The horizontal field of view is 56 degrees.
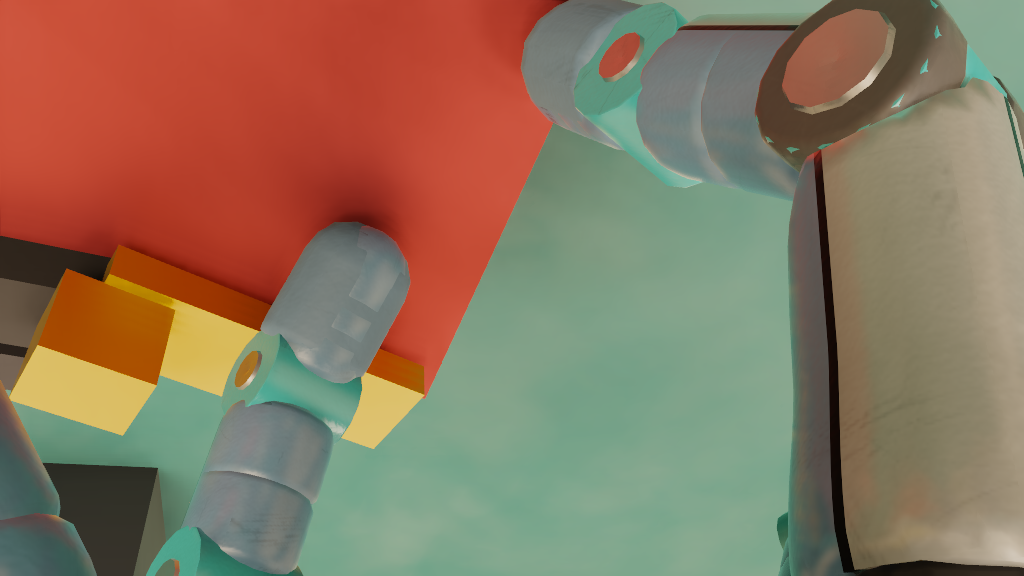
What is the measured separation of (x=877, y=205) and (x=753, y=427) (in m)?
0.215

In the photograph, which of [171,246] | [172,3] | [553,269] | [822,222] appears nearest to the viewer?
[822,222]

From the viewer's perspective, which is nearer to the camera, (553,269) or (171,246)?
(171,246)

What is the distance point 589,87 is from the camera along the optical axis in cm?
9.6

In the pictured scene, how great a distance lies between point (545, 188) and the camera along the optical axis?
0.203 metres

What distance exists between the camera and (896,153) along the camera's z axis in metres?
0.062

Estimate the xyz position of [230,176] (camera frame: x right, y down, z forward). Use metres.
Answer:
(-0.038, -0.015, 0.130)

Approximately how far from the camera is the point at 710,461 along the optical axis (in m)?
0.275

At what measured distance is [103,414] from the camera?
0.128 m

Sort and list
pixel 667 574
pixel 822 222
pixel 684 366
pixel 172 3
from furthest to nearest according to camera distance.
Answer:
pixel 667 574
pixel 684 366
pixel 172 3
pixel 822 222

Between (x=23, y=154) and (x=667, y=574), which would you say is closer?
(x=23, y=154)

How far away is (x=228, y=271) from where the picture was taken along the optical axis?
0.141 meters

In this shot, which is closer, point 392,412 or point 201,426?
point 392,412

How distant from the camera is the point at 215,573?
0.360 feet

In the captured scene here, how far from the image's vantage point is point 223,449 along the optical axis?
11.9cm

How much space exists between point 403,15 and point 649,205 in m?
0.103

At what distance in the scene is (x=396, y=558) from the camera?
0.298 metres

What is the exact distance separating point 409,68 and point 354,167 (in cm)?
1.7

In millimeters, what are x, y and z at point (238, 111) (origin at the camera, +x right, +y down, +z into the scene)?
(-35, -23, 123)

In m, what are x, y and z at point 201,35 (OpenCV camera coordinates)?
(-0.037, -0.030, 0.115)

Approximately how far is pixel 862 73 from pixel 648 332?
0.172 metres

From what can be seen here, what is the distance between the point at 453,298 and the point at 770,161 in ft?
0.259

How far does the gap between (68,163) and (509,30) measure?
6.1 cm
